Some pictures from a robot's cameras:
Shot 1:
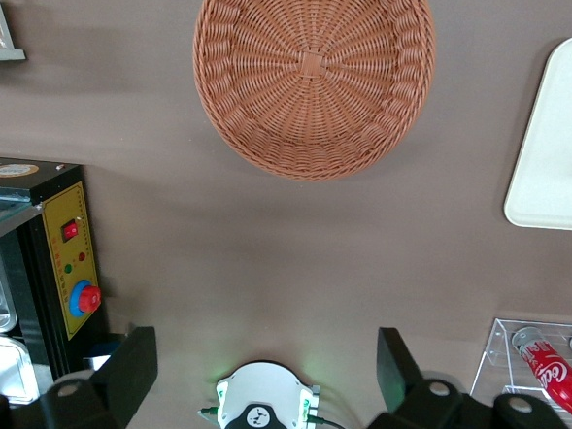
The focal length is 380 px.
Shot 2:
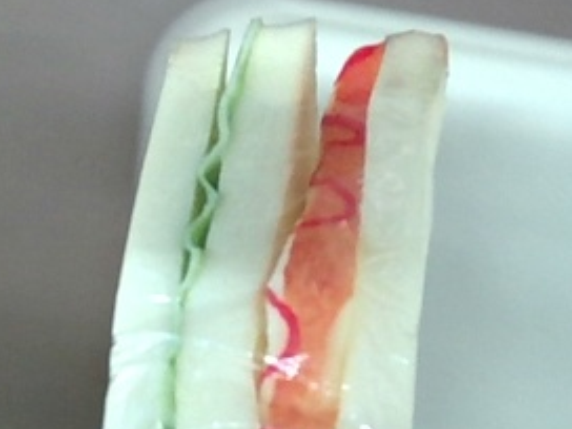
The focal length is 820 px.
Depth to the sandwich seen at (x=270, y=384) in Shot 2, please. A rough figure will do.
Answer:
Approx. 11 cm
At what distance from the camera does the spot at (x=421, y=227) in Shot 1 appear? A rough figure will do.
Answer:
Approx. 59 cm
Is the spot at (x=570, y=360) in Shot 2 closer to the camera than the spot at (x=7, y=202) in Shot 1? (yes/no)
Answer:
Yes
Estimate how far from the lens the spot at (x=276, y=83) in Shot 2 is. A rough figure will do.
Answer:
Approx. 13 cm
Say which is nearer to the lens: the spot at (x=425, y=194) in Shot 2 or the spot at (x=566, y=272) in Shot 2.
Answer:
The spot at (x=425, y=194) in Shot 2
